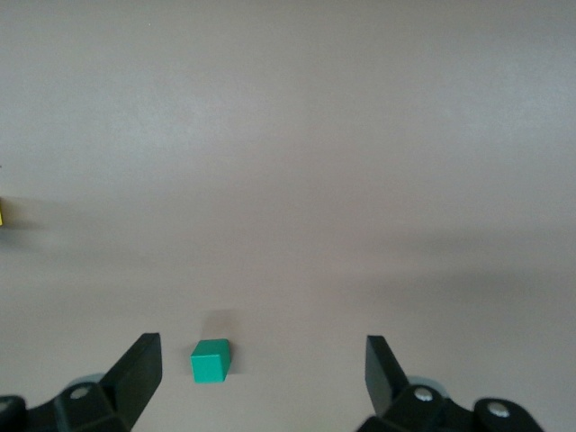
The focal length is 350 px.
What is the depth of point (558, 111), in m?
0.504
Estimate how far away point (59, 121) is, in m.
0.543
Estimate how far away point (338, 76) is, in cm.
51.1
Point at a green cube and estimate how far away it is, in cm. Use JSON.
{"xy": [211, 355], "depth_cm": 54.6}
